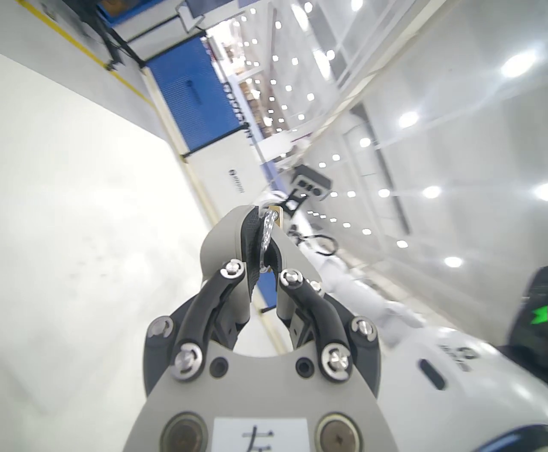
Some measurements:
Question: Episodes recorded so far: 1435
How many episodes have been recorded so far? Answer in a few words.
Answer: 1435 episodes

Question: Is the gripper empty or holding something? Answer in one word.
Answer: Holding

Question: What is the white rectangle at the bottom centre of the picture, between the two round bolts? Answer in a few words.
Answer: A label with a black character

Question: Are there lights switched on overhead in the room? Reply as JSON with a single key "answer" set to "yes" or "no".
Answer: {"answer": "yes"}

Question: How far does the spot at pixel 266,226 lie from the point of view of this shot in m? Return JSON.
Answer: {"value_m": 0.12}

